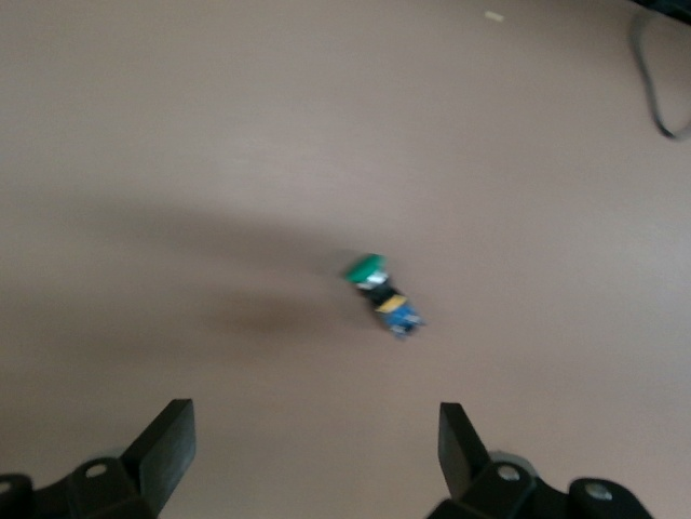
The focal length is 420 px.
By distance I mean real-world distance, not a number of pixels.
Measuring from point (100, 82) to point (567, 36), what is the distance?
43.5 cm

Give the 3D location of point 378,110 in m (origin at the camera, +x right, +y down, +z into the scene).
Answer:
(0.028, -0.141, 0.390)

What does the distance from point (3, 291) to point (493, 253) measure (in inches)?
18.06

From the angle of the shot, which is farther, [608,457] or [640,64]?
[608,457]

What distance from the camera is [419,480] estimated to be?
17.98 inches

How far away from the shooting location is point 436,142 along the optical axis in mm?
404

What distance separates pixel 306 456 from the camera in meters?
0.431

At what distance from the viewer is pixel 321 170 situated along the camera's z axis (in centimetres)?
39.1

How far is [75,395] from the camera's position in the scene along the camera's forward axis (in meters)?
0.385

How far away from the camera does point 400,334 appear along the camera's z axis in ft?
1.300

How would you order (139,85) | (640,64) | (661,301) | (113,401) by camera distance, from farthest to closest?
(661,301)
(640,64)
(113,401)
(139,85)

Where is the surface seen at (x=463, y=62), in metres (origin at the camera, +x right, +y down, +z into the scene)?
(0.110, -0.190, 0.396)

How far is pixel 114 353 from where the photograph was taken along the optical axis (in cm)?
38.6

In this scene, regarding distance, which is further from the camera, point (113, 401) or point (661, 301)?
point (661, 301)

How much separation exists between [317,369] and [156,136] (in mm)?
263

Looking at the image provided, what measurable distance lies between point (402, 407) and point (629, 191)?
335 mm

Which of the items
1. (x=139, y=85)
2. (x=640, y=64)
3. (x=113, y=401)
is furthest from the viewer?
(x=640, y=64)

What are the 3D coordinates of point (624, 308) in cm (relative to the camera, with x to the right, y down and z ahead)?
(31.0, 5.3, 46.5)

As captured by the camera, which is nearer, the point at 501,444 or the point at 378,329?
the point at 378,329

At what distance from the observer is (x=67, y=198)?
360 millimetres

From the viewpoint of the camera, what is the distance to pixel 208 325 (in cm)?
39.6

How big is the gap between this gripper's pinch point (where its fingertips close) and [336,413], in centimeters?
28.2

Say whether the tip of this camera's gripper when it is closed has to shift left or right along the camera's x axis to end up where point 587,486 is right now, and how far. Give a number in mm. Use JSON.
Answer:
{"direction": "right", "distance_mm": 68}

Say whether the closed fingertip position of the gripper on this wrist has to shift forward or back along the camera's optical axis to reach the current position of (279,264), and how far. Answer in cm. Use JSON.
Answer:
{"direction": "forward", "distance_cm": 23.4}

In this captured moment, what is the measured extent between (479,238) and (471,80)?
0.503 ft

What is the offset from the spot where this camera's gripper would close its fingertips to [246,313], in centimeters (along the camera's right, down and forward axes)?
(-8.6, -1.0, 23.6)

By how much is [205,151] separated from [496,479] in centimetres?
35.0
